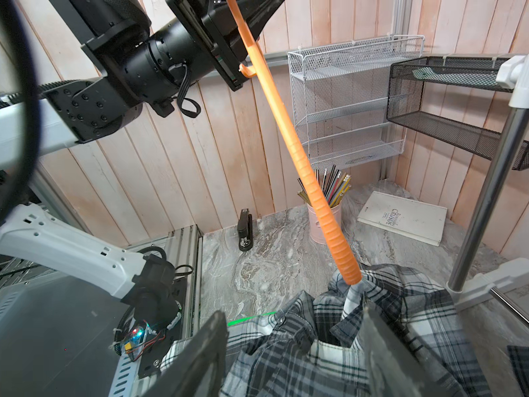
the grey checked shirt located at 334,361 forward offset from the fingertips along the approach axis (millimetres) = 68
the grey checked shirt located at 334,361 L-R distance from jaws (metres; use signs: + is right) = 0.038
